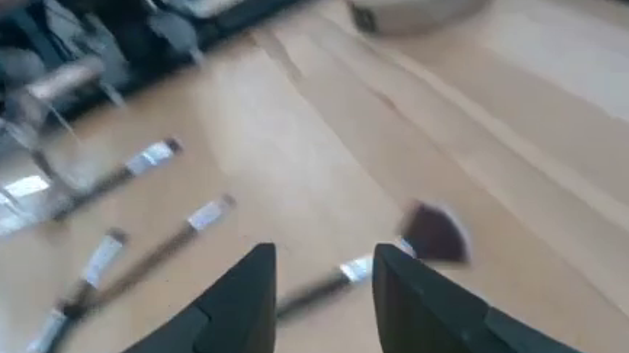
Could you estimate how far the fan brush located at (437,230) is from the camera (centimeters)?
The depth is 27.3 cm.
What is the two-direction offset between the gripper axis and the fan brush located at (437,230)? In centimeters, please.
You'd move 8.0 cm to the right and 5.8 cm down.
